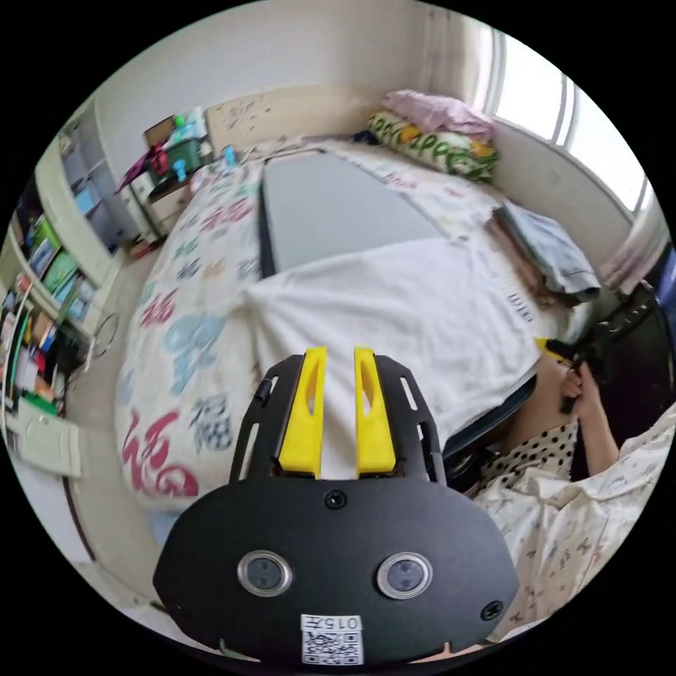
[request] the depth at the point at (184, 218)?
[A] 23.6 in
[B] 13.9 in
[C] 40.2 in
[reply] [C] 40.2 in
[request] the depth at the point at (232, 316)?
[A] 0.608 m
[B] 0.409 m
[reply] [A] 0.608 m
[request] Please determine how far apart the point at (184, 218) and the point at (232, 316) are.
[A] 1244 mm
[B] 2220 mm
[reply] [A] 1244 mm
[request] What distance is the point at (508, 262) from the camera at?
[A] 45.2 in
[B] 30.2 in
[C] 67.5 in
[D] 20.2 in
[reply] [B] 30.2 in
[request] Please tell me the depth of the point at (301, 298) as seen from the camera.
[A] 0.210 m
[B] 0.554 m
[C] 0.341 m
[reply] [B] 0.554 m
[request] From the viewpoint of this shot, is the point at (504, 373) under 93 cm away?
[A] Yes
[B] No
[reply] [A] Yes
